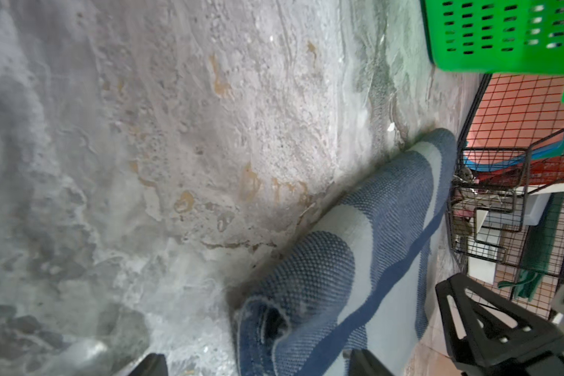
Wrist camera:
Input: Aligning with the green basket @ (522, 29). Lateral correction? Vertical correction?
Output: right by 177 millimetres / up by 116 millimetres
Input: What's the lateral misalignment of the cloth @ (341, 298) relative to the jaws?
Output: right by 42 millimetres
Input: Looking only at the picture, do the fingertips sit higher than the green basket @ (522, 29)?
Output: no
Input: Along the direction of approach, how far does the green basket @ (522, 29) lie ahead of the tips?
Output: 143 millimetres
